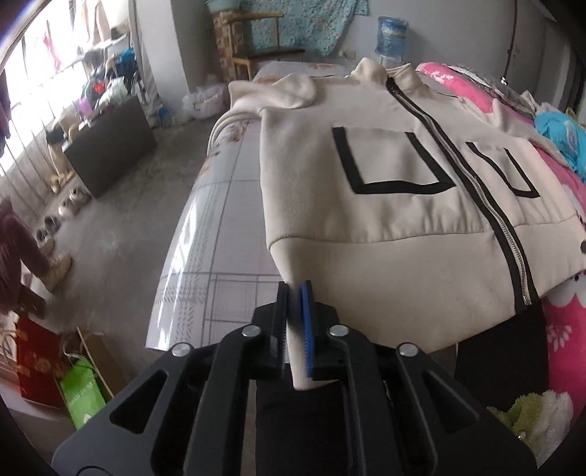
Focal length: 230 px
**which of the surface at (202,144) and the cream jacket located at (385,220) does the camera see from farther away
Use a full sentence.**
When the surface at (202,144) and the cream jacket located at (385,220) are compared by camera distance, the farther is the surface at (202,144).

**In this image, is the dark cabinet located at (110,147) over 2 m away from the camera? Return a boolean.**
false

